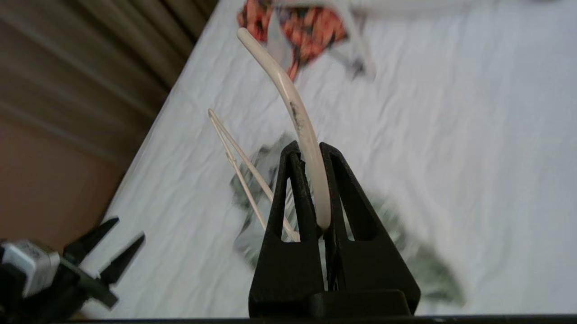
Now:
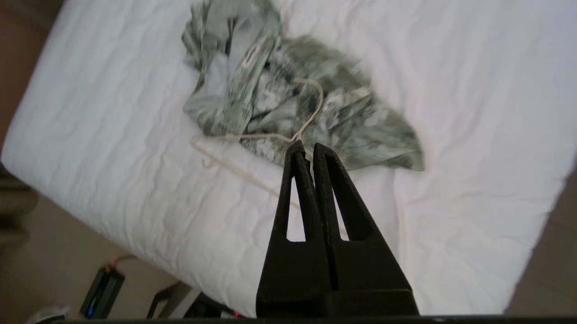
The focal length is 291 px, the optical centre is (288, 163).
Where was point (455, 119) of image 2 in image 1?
[484, 249]
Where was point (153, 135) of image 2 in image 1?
[206, 269]
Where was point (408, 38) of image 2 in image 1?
[426, 176]
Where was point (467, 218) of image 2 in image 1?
out of view
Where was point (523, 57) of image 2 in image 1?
[535, 189]
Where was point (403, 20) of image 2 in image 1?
[419, 161]
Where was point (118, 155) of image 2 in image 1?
[174, 289]
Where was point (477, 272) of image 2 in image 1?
out of view
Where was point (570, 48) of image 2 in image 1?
out of view
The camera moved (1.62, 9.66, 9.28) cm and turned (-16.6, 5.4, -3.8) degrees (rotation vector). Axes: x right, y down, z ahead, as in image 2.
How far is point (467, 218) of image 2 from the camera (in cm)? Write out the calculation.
Match in image 1: out of view, so can't triangulate
Depth by eye: about 47.8 cm
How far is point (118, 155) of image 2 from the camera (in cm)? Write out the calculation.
Match in image 1: (174, 289)
Lens distortion: small
Corrected for the turn = (174, 289) rotated by (16.6, -5.4, 3.8) degrees = (146, 193)
Disparity in y = 193 - 155 = 38 px
Pixels from centre = 193 - 163 = 30 px
Depth = (focal length * move down - pixels from centre * move ahead) / disparity = (291 * 9.66 - 30 * 9.28) / 38 = (2811.06 - 278.4) / 38 = 2532.66 / 38 = 66.6 cm
